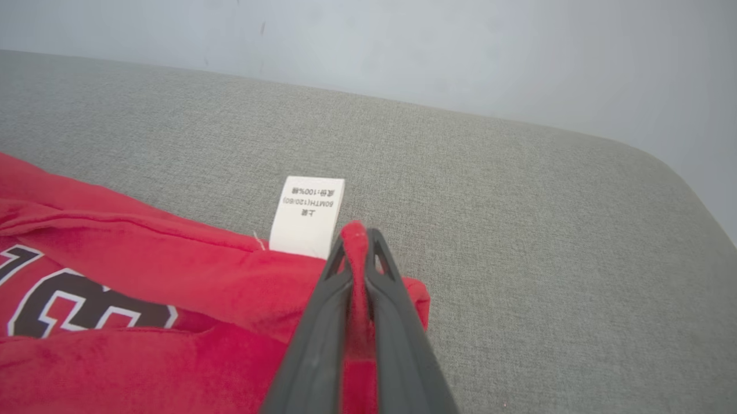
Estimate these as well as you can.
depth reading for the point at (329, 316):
67 millimetres
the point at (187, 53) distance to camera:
488 millimetres
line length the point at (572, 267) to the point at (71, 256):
291 millimetres
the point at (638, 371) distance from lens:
148 millimetres
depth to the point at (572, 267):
185 millimetres
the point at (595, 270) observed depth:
186 millimetres
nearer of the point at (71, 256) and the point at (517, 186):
The point at (71, 256)
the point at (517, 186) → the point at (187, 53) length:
567 millimetres
